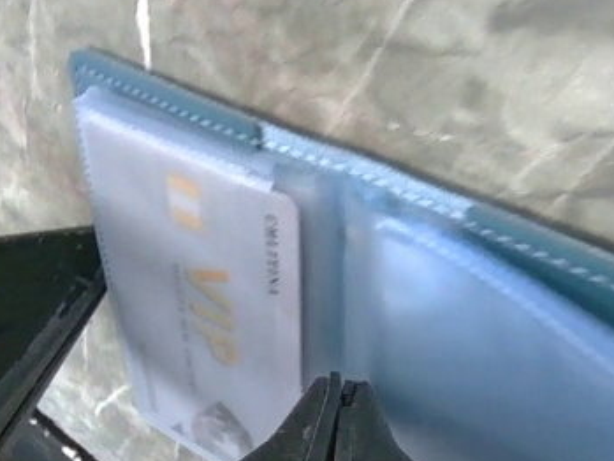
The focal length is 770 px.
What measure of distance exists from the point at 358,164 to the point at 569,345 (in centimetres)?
4.6

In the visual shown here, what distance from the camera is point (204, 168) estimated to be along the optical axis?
5.68 inches

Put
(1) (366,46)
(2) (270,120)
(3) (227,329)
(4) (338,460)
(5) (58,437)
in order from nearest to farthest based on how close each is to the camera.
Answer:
(4) (338,460) < (1) (366,46) < (2) (270,120) < (3) (227,329) < (5) (58,437)

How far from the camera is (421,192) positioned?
0.124 meters

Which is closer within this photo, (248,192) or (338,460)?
(338,460)

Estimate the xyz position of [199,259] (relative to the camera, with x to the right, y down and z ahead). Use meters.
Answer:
(-0.022, 0.006, 0.159)

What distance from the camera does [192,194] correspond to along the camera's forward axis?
0.495 ft

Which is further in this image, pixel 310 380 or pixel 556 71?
pixel 310 380

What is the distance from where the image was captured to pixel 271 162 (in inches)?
5.49

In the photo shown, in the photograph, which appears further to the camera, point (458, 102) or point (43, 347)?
point (43, 347)

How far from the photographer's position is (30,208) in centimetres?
22.6

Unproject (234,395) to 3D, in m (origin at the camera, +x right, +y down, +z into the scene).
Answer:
(-0.016, 0.038, 0.175)

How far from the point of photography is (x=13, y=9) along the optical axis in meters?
0.185

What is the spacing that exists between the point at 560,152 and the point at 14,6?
0.438 feet

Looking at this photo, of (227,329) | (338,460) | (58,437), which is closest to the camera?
(338,460)

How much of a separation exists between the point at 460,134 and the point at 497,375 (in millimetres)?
40

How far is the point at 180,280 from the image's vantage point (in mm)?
167

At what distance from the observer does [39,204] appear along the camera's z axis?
0.222m

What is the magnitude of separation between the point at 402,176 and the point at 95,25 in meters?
0.079

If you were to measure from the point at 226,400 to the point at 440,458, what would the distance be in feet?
0.192

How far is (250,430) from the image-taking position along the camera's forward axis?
0.581 feet

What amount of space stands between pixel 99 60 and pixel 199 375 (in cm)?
7.3

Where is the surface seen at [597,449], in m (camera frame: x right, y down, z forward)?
(0.045, 0.034, 0.114)
